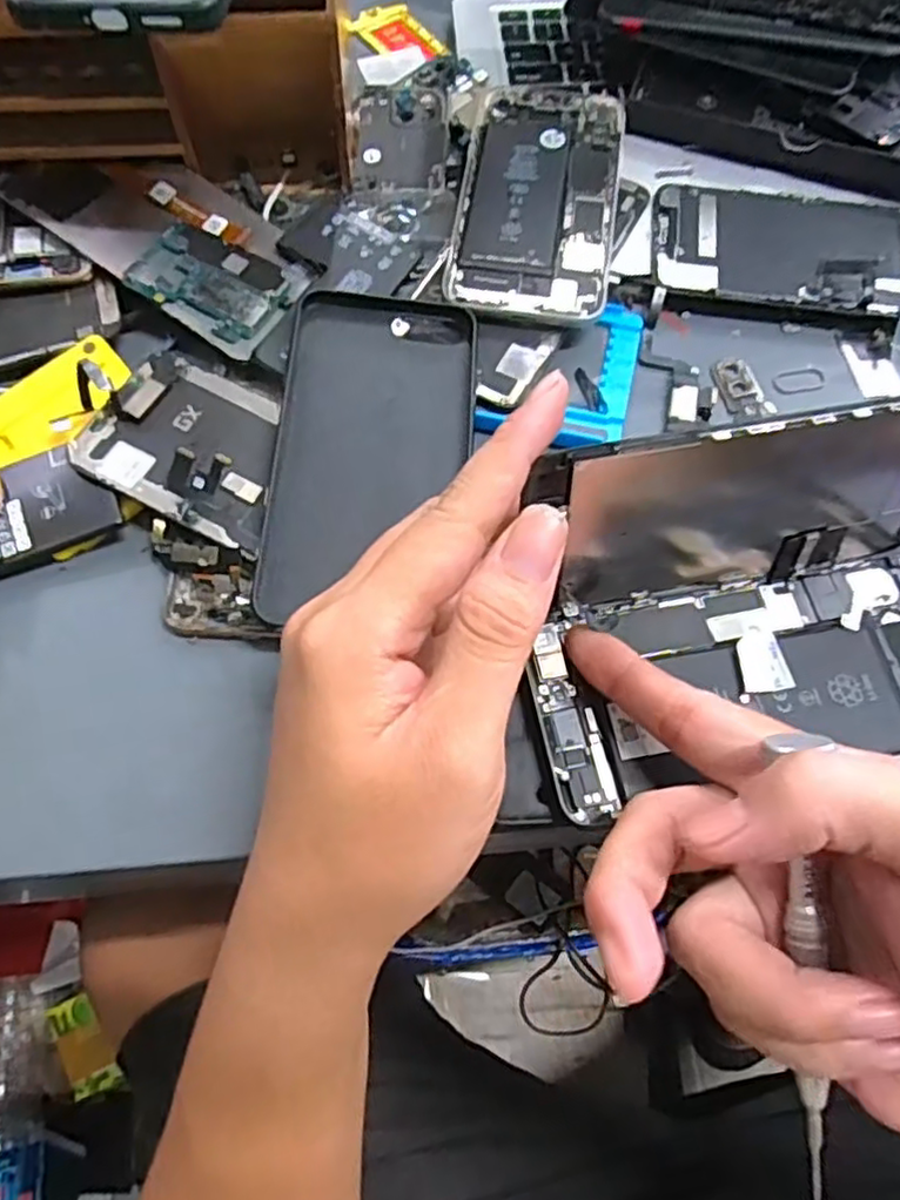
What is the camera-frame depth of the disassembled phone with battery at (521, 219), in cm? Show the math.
Edge pixels: (551, 85), (520, 318)
Physical span across the line of sight ≈ 11.5 cm
Span in the image = √((551 − 520)² + (318 − 85)²) = 235 px
Focal length ≈ 770 px
Distance = focal length × physical span ÷ span in the image = 770 × 11.5 ÷ 235 = 37.7 cm
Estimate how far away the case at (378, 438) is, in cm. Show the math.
Edge pixels: (334, 294), (280, 627)
Physical span across the line of sight ≈ 13.7 cm
Span in the image = √((334 − 280)² + (627 − 294)²) = 337 px
Distance = focal length × physical span ÷ span in the image = 770 × 13.7 ÷ 337 = 31.3 cm
